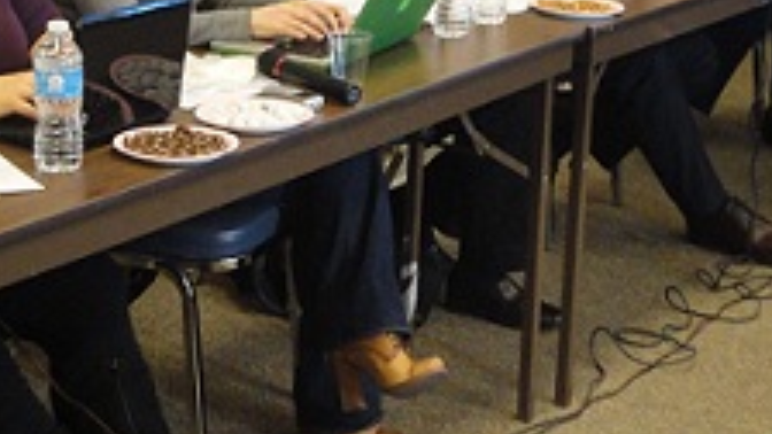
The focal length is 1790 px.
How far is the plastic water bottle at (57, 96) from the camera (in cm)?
222.7
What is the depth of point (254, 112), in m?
2.49
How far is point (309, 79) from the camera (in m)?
2.64
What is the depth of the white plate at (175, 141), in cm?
233.5
